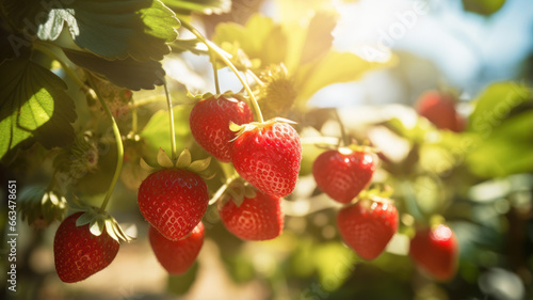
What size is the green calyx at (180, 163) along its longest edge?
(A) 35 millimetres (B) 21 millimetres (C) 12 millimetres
(A) 35 millimetres
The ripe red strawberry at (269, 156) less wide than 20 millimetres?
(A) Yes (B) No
(B) No
